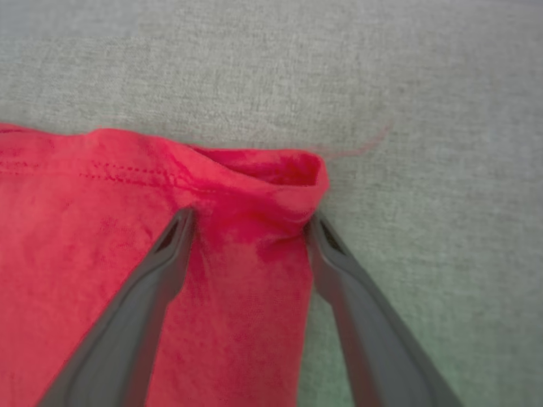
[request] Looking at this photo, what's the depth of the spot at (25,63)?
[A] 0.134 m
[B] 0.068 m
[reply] A
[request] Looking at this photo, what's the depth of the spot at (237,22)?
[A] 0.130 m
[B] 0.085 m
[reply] A
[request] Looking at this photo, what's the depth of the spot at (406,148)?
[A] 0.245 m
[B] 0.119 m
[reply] B
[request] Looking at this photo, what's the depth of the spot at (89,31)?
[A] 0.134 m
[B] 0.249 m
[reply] A
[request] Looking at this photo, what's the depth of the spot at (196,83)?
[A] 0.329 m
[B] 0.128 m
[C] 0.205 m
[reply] B
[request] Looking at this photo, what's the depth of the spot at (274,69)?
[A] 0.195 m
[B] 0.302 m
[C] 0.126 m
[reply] C
